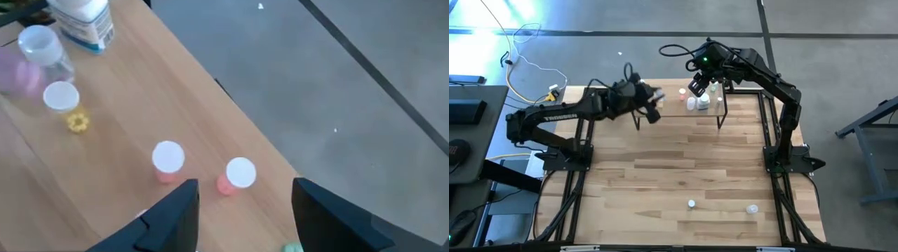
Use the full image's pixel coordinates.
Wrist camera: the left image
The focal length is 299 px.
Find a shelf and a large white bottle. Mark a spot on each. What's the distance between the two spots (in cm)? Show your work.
Shelf: pixel (134, 102), depth ≈ 32.3 cm
Large white bottle: pixel (80, 10), depth ≈ 27.4 cm
Difference across the image ≈ 8.7 cm
Depth difference = 32.3 - 27.4 = 4.9 cm
Straight-line distance = √(difference across the image² + depth difference²) = √(8.7² + 4.9²) = 10.0 cm
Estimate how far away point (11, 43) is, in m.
0.314
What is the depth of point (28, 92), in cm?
30.1
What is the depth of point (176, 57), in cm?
35.3
